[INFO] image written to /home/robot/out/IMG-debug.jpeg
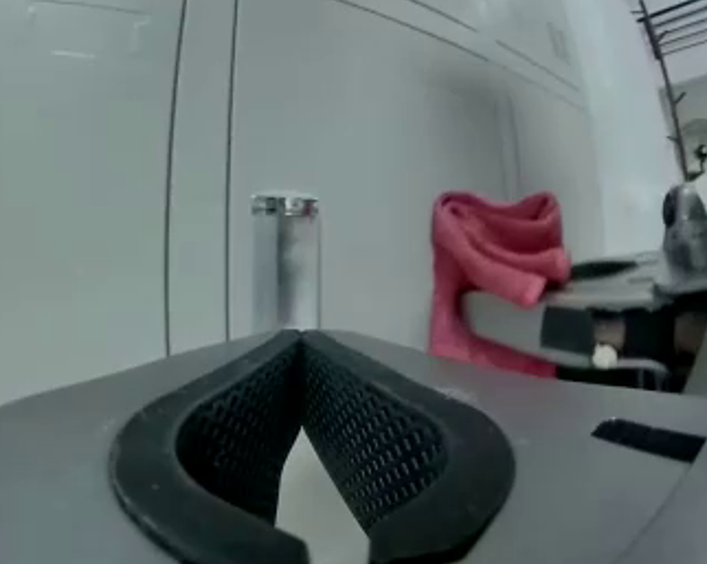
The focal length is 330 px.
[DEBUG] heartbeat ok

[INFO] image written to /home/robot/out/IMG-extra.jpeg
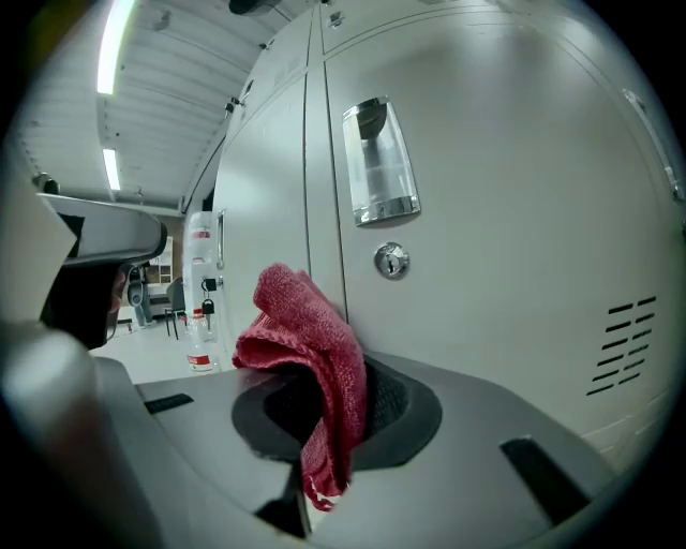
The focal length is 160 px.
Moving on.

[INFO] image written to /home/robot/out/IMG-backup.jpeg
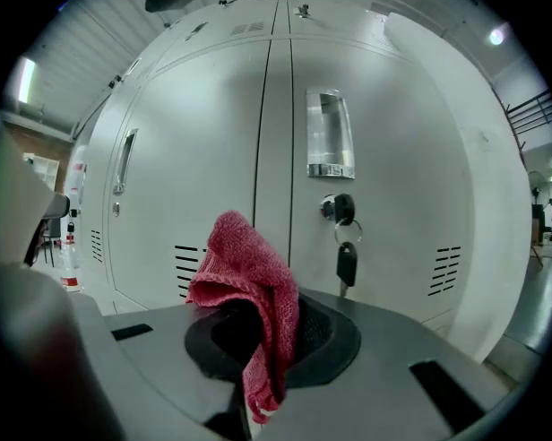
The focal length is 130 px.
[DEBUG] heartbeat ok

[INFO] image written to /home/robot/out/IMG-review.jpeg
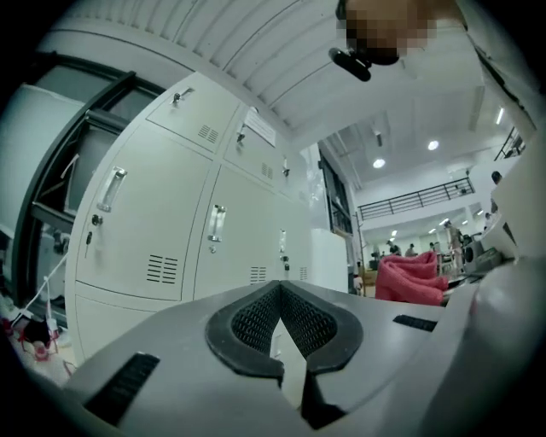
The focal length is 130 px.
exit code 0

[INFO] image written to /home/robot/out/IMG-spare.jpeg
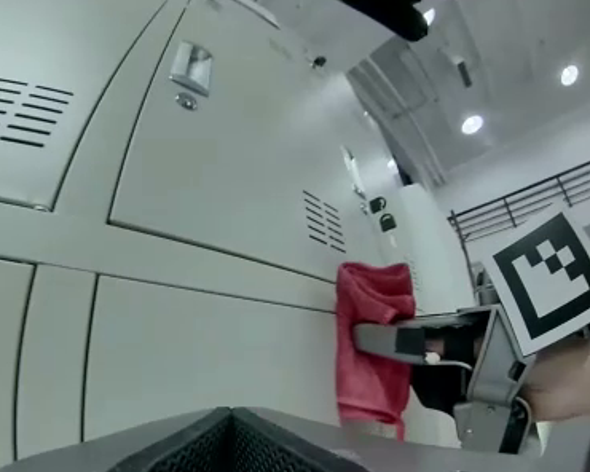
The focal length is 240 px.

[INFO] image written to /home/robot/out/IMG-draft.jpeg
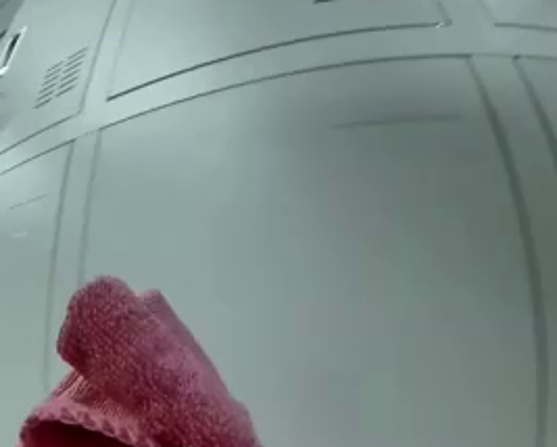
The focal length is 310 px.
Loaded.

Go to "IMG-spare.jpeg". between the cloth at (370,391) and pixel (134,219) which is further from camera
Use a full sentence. For the cloth at (370,391) versus pixel (134,219), the deeper object is the cloth at (370,391).
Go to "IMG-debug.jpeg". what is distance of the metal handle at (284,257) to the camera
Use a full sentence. The range from the camera to the metal handle at (284,257) is 7.3 inches.
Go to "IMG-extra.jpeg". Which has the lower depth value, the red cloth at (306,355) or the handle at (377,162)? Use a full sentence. Checking the red cloth at (306,355) against the handle at (377,162), the one with less depth is the red cloth.
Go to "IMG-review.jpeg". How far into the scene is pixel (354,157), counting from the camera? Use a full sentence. From the lens, pixel (354,157) is about 151.7 inches away.
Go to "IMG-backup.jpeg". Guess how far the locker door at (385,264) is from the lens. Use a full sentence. The camera is separated from the locker door at (385,264) by 4.0 inches.
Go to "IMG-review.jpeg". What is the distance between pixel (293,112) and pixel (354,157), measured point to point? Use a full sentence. distance from pixel (293,112) to pixel (354,157) is roughly 139.6 inches
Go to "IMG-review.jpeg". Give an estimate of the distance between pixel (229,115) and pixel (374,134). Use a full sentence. Taking depth into account, pixel (229,115) and pixel (374,134) are 183.0 inches apart.
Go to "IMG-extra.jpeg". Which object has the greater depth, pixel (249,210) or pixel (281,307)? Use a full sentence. Looking at pixel (249,210) and pixel (281,307), the one further back is pixel (249,210).
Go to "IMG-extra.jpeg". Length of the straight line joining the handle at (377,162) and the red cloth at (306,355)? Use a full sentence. The red cloth at (306,355) lies at a distance from the handle at (377,162) of about 4.8 inches.
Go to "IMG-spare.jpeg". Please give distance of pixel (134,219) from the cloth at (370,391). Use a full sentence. The straight-line distance between pixel (134,219) and the cloth at (370,391) is 9.3 inches.
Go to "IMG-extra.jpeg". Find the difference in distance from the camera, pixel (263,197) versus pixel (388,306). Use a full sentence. The front-to-back separation from pixel (388,306) back to pixel (263,197) is 2.8 inches.
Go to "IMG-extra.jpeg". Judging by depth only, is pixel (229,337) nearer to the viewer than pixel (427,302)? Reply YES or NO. NO
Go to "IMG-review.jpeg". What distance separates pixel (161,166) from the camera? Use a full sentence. The distance between the lens and pixel (161,166) is 10.8 inches.
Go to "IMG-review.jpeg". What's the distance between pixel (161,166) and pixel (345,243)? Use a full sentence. A string stretched from pixel (161,166) to pixel (345,243) would measure 49.7 inches.
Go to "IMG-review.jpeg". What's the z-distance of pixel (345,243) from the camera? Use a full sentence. The depth of pixel (345,243) is 41.1 inches.
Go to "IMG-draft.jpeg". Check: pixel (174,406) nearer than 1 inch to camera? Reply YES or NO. NO
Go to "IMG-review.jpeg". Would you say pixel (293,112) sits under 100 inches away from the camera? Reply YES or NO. YES
